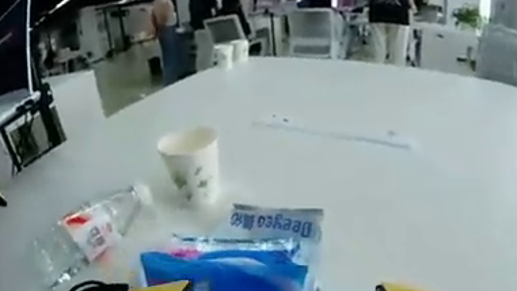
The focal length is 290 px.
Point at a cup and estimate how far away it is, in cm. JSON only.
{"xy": [193, 166], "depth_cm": 30.4}
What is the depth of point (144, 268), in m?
0.196
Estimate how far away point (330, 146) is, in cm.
45.0
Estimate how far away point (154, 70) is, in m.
4.470
